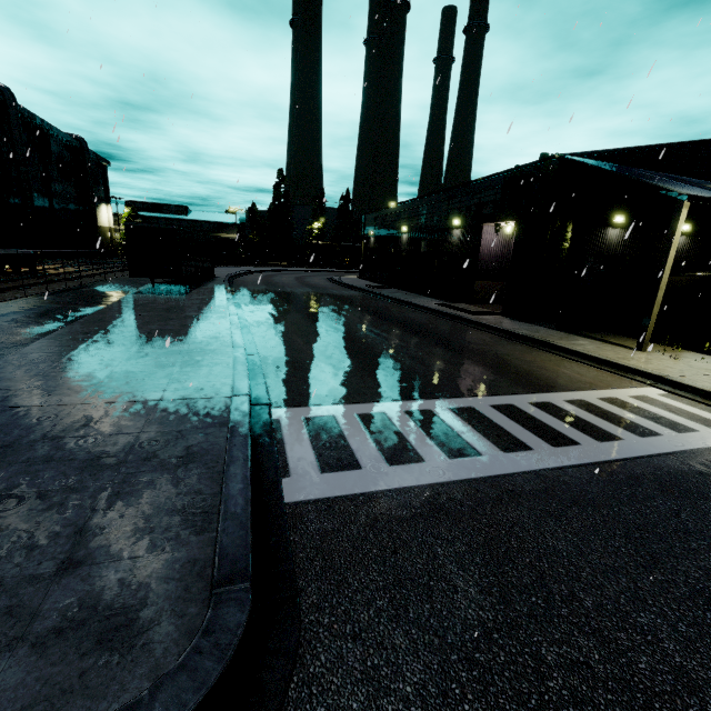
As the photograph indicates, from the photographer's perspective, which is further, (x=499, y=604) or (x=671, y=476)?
(x=671, y=476)

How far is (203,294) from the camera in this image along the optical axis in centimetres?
2100

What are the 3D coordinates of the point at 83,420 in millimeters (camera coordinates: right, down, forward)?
(-4310, 1031, 5641)

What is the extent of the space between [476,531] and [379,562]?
1.29 m

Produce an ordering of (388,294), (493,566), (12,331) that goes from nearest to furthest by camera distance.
(493,566), (12,331), (388,294)

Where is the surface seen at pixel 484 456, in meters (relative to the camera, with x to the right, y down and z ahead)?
(2.14, 1.66, 5.89)

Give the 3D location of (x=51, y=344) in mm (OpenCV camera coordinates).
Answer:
(-8039, -279, 9406)

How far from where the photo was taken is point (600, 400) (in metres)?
8.79

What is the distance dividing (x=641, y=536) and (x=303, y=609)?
13.4ft

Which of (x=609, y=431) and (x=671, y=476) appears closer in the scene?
(x=671, y=476)

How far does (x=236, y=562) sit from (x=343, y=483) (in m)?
1.93

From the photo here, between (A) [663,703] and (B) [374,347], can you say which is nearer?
(A) [663,703]

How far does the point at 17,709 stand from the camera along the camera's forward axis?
7.09 ft

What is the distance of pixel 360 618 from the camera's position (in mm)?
3115

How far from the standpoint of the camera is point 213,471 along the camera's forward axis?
4.57 m

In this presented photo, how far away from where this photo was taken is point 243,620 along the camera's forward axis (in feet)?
9.00

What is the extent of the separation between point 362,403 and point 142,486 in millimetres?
4387

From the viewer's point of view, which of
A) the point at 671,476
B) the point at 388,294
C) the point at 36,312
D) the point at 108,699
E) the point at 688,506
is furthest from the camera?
the point at 388,294

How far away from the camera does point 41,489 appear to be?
13.3 feet

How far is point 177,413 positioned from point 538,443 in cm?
638

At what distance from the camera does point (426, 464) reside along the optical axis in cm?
552

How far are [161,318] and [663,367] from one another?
17513 millimetres

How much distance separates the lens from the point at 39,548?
10.8ft
